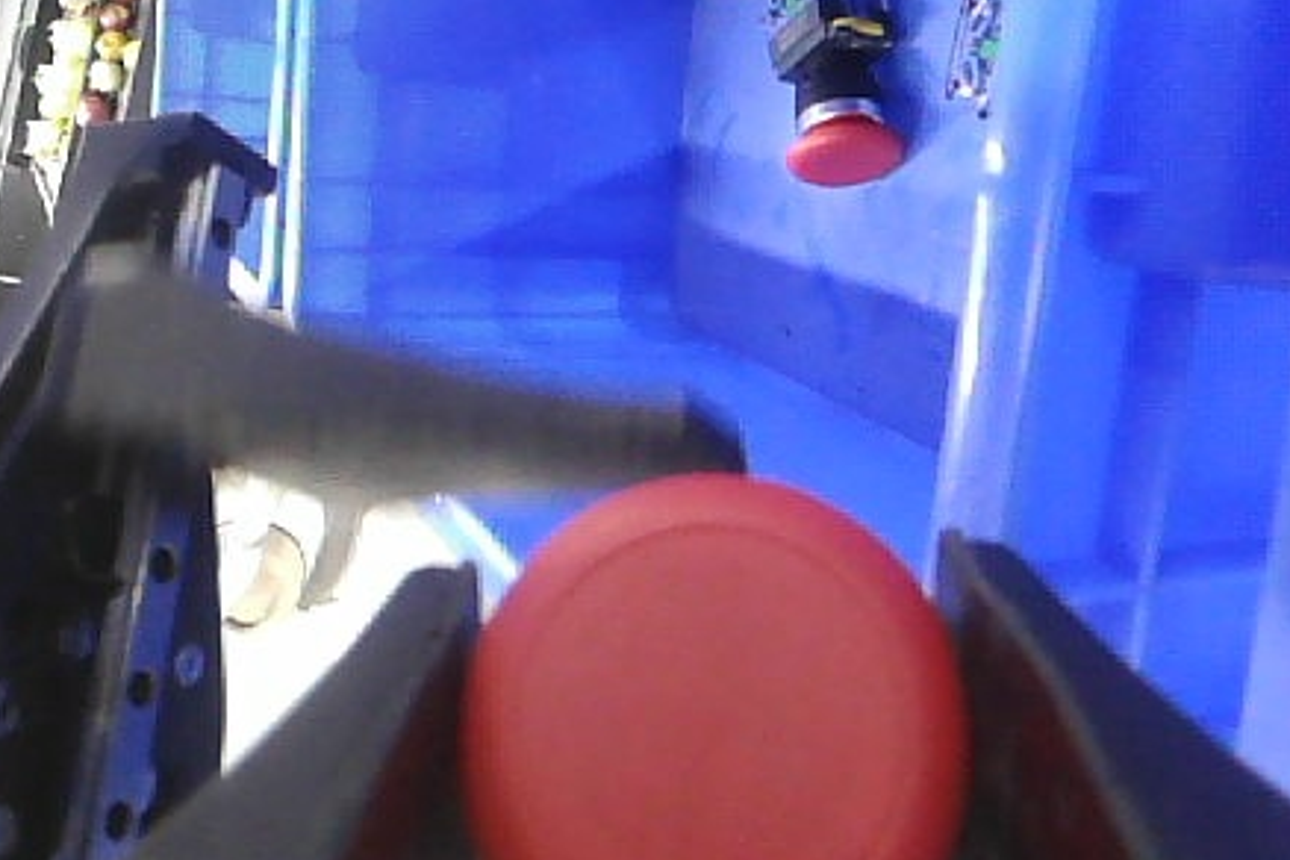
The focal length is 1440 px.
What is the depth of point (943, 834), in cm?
9.6
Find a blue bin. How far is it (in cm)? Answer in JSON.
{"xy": [558, 72], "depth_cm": 58.6}
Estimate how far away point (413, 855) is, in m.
0.09
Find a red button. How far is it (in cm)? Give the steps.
Location: (714, 720)
Edges: (466, 740), (967, 740)
Span in pixels = 967 − 466 = 501 px
Physical span ≈ 3.4 cm
Distance = focal length × physical span ÷ span in pixels = 1440 × 3.4 ÷ 501 = 9.8 cm
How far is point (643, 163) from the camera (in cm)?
60.9
